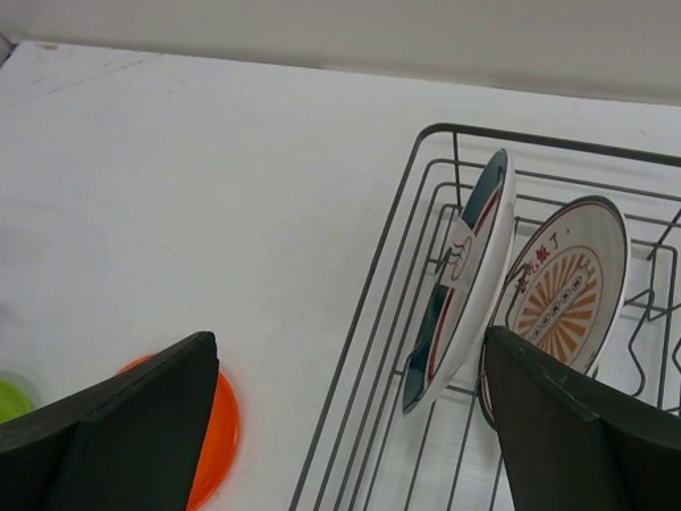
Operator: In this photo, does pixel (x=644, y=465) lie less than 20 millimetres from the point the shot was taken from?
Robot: No.
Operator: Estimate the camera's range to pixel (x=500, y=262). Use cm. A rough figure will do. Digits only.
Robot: 30
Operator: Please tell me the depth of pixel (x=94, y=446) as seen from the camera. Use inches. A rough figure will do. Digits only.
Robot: 3
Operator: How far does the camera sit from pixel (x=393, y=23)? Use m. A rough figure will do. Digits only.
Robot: 0.57
